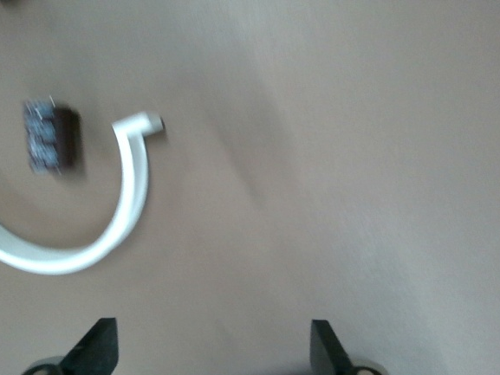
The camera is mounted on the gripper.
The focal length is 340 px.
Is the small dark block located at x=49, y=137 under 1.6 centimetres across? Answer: No
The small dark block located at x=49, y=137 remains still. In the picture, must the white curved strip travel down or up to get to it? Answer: up
